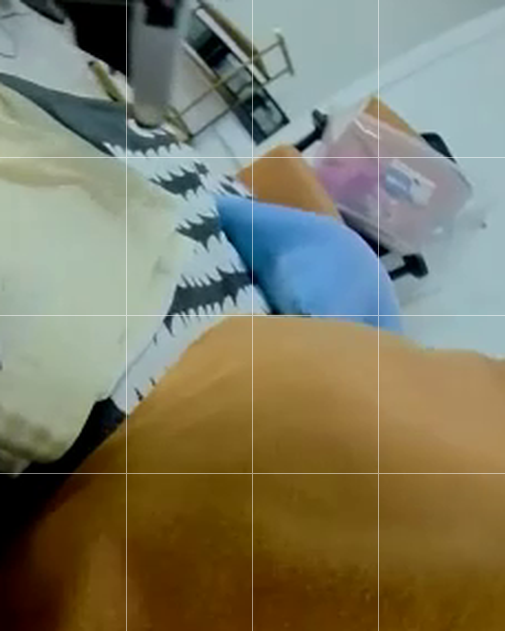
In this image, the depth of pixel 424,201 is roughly 108.7 centimetres.
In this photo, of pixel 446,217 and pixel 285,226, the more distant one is pixel 446,217.
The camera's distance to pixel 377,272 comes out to 44.9 centimetres.
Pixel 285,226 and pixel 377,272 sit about 13.2 centimetres from each other.
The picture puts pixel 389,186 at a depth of 110.3 centimetres.
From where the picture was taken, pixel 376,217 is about 113.2 centimetres away.
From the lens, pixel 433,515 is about 6.1 centimetres away.
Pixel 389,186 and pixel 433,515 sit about 120.8 centimetres from each other.
